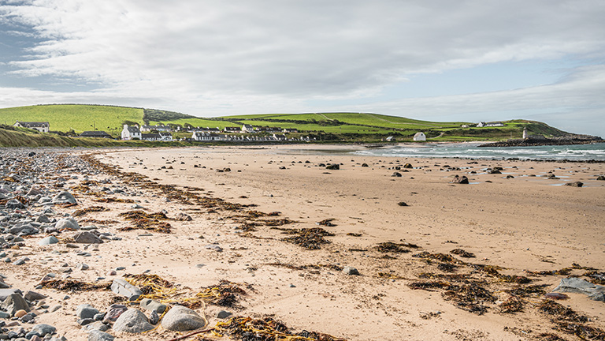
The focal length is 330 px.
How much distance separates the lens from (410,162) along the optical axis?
39781mm

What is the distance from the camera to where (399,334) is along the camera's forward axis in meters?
4.04

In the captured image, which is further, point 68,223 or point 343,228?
point 343,228

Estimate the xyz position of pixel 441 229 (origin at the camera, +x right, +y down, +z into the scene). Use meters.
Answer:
(4.13, 1.74, 9.76)

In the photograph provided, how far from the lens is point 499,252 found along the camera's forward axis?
7664 millimetres

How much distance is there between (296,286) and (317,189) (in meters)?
12.4

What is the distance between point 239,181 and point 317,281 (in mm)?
15872

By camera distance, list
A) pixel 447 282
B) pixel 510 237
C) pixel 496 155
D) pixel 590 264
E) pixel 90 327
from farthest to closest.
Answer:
pixel 496 155
pixel 510 237
pixel 590 264
pixel 447 282
pixel 90 327

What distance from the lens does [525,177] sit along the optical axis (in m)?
23.6

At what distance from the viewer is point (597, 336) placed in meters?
4.16

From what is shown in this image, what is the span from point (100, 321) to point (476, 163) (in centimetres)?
3958

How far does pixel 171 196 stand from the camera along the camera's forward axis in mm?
14016

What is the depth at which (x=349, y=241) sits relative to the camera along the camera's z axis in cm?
830

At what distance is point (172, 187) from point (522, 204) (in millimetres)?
16128

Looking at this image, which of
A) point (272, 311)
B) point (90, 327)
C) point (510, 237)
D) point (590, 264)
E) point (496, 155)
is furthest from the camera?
point (496, 155)

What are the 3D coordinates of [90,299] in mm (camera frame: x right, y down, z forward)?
(-2766, 1684, 4293)

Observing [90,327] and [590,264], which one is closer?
[90,327]

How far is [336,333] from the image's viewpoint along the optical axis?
13.1ft

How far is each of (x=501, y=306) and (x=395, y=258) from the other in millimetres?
2409

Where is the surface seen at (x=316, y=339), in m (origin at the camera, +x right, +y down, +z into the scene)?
(0.16, 1.95, 3.79)

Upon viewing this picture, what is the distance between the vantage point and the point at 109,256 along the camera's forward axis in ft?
20.0

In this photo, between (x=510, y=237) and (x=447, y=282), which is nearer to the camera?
(x=447, y=282)

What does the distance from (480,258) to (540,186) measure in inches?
577
